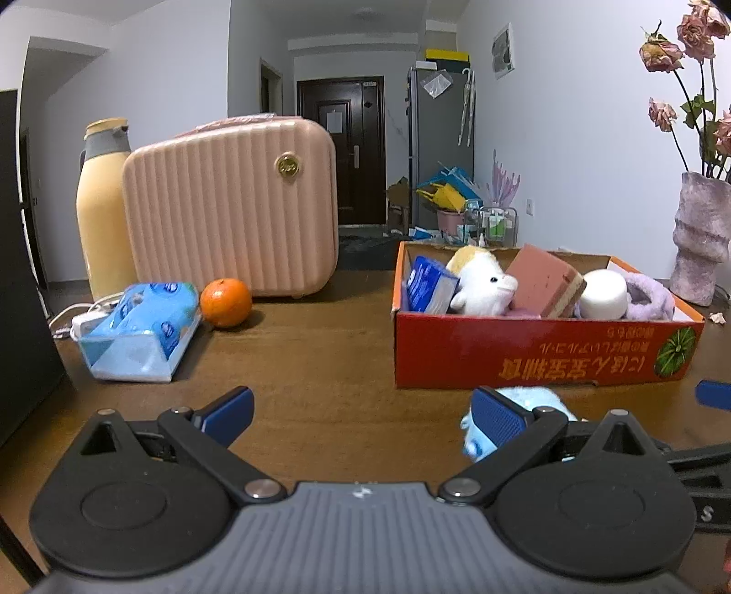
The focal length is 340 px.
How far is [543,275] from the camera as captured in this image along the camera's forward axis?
0.299 meters

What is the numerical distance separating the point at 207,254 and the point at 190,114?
8.367 ft

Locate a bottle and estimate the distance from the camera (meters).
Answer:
(102,210), 0.401 meters

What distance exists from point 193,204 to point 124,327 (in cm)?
19.6

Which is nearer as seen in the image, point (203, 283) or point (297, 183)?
point (297, 183)

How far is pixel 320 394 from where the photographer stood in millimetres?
277

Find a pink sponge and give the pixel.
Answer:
[543, 282]

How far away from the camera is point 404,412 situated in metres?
0.253

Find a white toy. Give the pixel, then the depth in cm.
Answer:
(480, 285), 29.0 cm

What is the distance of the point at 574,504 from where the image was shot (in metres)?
0.047

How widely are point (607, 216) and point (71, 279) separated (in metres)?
4.587

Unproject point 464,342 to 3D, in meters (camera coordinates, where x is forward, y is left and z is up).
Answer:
(0.251, -0.077, -0.028)

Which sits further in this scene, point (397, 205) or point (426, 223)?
point (397, 205)

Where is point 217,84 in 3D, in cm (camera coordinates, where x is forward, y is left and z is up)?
(206.9, 113.6, 171.2)

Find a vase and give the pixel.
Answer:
(698, 236)

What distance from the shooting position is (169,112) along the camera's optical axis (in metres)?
2.134

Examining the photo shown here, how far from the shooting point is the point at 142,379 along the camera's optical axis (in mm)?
276

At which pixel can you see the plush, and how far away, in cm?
[530,398], 20.4 cm

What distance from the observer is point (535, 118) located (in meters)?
1.461

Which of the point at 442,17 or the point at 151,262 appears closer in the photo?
the point at 151,262

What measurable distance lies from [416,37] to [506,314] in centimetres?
464.4

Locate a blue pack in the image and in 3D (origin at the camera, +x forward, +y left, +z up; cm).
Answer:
(430, 285), at (30.3, -6.0, 1.8)

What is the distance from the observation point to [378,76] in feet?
12.560
